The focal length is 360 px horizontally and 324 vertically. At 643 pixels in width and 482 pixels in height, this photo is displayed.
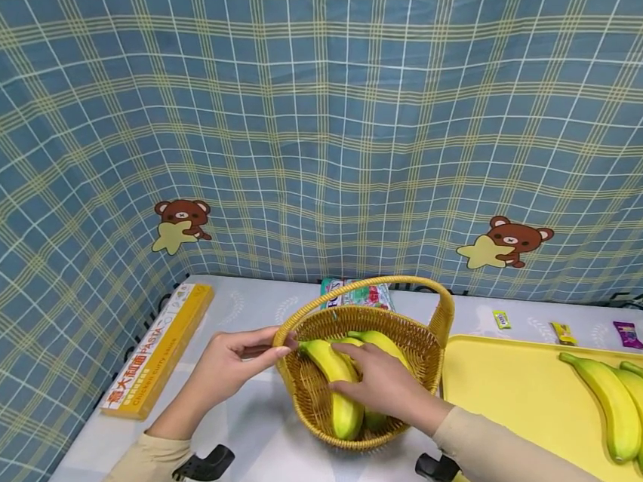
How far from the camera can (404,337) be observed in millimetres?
638

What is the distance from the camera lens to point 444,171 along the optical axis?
0.56 metres

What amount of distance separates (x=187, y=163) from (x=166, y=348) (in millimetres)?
359

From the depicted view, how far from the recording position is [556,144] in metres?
0.49

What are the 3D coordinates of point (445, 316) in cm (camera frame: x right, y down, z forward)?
(18.1, 12.1, 50.8)

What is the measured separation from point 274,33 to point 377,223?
0.35 m

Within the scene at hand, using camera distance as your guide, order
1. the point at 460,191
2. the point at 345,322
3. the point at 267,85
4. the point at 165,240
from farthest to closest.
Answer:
the point at 165,240, the point at 345,322, the point at 460,191, the point at 267,85

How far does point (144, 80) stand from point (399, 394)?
0.59 meters

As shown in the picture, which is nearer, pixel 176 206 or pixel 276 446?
pixel 276 446

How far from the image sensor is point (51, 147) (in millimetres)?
479

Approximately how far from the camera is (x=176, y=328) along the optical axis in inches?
26.22

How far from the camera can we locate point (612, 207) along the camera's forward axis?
1.769 ft

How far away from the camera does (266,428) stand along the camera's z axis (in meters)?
0.55

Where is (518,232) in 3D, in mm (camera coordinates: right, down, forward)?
(341, -16, 602)

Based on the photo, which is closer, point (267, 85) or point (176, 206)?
point (267, 85)

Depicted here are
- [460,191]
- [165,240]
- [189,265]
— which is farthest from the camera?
[189,265]

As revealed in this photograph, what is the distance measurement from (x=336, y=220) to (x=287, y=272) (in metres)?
0.22

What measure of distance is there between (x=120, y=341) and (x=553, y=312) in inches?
33.13

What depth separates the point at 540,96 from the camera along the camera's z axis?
0.46 metres

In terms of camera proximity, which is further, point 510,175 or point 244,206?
point 244,206

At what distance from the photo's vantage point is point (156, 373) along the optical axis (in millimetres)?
599

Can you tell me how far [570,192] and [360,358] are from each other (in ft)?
1.36

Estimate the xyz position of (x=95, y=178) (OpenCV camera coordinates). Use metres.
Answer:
(-0.333, -0.102, 0.545)
